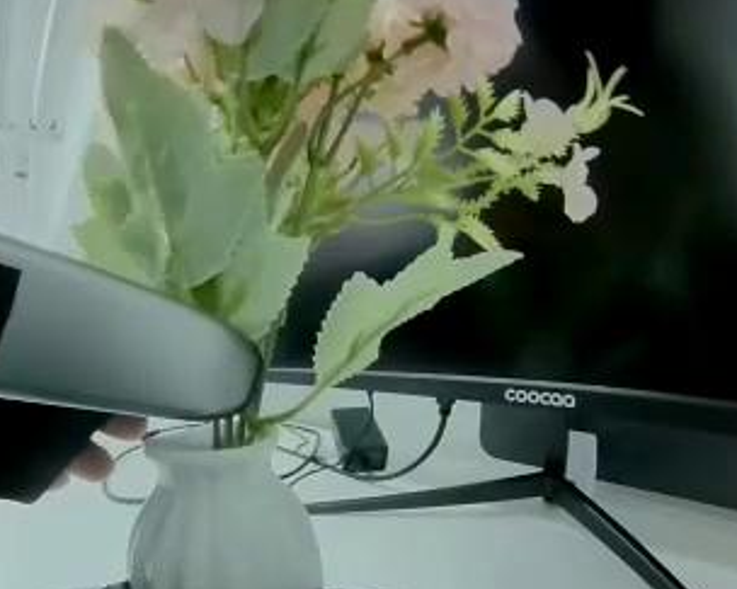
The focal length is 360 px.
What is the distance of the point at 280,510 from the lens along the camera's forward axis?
2.89 inches

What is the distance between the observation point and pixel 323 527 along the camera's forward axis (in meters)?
0.254

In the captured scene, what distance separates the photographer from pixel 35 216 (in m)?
1.970

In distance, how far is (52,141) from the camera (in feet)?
4.556

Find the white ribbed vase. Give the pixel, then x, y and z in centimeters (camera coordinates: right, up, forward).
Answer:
(224, 587), at (-2.7, -6.2, 5.7)

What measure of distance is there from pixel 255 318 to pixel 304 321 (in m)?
0.264

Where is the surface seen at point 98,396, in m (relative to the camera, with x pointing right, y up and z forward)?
(-0.046, -0.016, 0.050)

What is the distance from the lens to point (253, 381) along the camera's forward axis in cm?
7.6

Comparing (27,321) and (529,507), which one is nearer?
(27,321)

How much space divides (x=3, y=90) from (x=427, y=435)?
1.821m

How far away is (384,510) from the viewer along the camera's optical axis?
0.285 m

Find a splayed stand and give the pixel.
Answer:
[633,553]

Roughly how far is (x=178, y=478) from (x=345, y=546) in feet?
0.709

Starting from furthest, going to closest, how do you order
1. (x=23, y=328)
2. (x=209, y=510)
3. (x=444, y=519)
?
(x=444, y=519)
(x=209, y=510)
(x=23, y=328)

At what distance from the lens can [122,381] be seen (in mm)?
53

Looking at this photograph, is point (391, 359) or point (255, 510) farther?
point (391, 359)

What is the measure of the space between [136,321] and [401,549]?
0.255m

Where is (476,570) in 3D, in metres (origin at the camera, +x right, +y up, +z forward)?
(0.083, -0.166, 0.202)

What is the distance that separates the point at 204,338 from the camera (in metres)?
0.066
